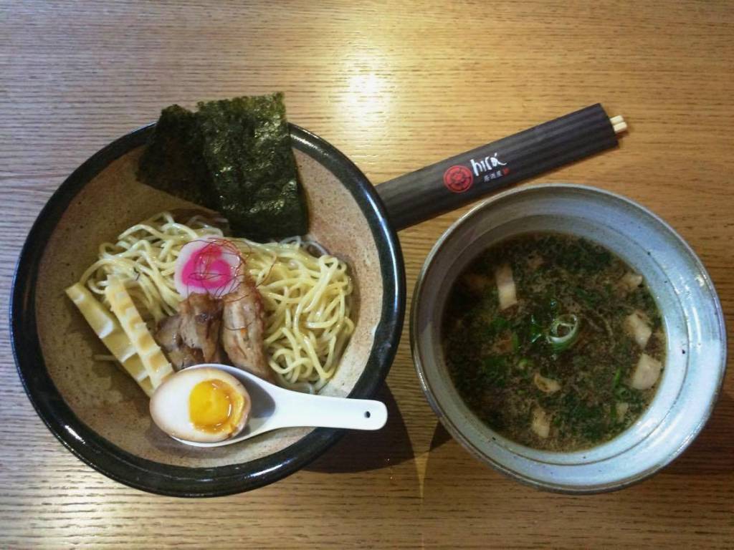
**is the camera less than 300 mm away from the grilled pork slice at (x=246, y=330)
Reply YES or NO.**
NO

**is the camera less than 200 mm away from the white ceramic spoon
Reply YES or NO.**
NO

**is the camera less than 320 mm away from the soft-boiled egg half
Reply YES or NO.**
NO

**is the camera less than 1000 mm away from the stoneware bowl at (x=114, y=396)
Reply YES or NO.**
YES

